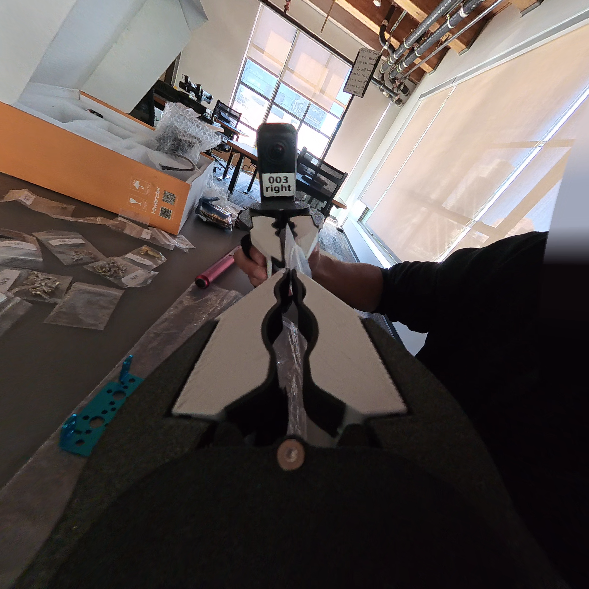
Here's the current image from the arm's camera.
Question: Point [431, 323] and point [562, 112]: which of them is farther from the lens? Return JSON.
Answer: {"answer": "point [562, 112]"}

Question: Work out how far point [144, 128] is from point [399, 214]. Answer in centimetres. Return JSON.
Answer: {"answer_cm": 356.3}

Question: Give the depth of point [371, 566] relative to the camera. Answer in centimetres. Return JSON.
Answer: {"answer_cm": 3.8}

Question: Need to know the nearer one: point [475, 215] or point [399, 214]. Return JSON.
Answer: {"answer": "point [475, 215]"}

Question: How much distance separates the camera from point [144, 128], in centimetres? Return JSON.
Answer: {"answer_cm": 56.2}

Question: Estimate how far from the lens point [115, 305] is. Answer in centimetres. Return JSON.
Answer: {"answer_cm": 24.4}

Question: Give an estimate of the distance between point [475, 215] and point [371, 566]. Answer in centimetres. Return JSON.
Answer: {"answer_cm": 289.9}

